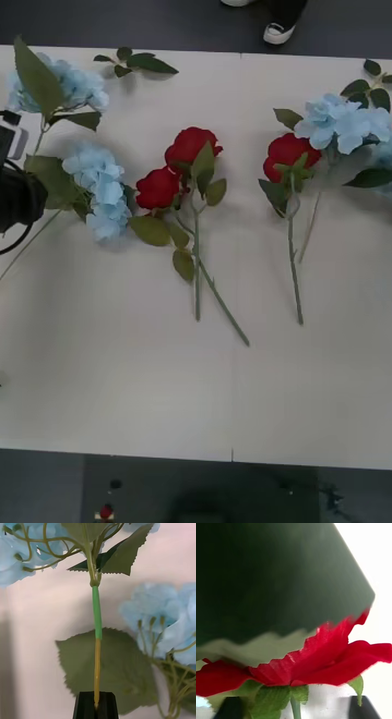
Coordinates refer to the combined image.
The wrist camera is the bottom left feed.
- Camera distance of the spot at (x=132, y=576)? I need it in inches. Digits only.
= 9.0
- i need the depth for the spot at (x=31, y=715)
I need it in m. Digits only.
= 0.174
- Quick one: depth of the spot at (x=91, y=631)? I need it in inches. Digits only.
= 7.9
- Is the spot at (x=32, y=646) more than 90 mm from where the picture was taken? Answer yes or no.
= Yes
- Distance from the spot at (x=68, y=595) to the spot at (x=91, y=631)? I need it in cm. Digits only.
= 6.8
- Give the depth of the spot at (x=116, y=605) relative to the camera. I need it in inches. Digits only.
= 8.4
